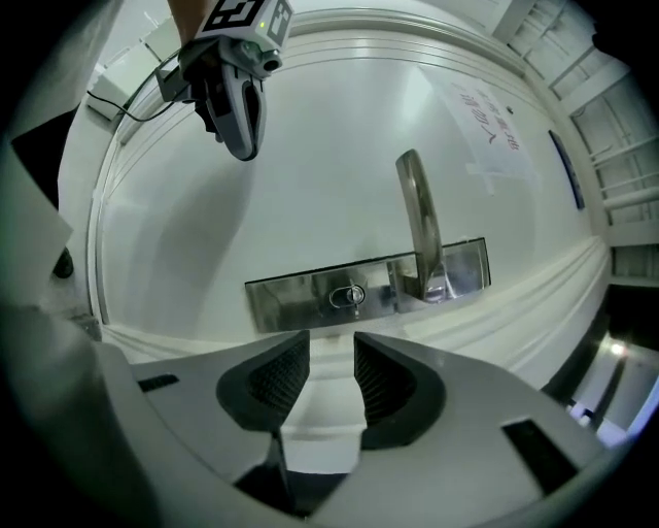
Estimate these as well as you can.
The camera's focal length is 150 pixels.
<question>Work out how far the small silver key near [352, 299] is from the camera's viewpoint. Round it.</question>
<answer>17 cm.</answer>
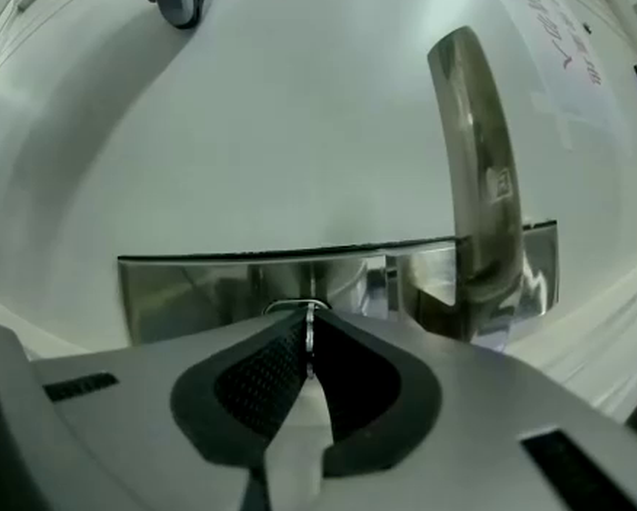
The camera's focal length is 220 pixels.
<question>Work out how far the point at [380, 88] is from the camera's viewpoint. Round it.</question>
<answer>12 cm.</answer>
